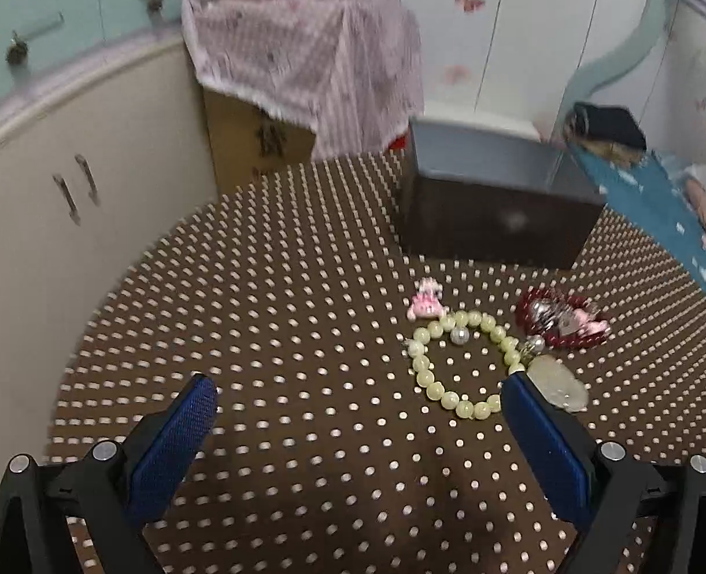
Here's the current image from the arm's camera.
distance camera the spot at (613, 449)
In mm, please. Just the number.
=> 63
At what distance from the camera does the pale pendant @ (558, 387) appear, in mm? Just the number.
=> 180
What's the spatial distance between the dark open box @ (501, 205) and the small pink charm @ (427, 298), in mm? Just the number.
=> 79
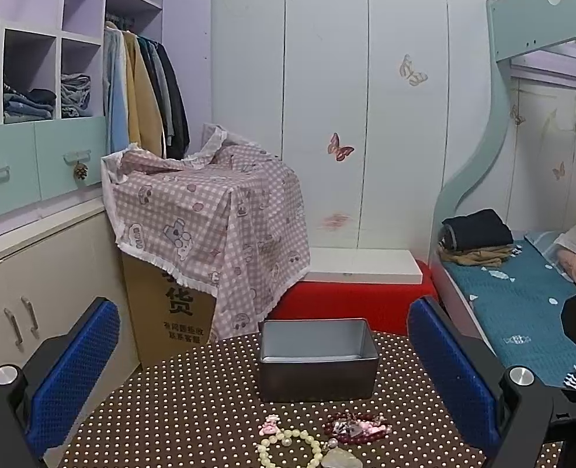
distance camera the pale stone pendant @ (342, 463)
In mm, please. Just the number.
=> 325
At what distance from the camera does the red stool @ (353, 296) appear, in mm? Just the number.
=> 1528
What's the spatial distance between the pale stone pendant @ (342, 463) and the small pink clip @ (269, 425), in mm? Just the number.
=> 99
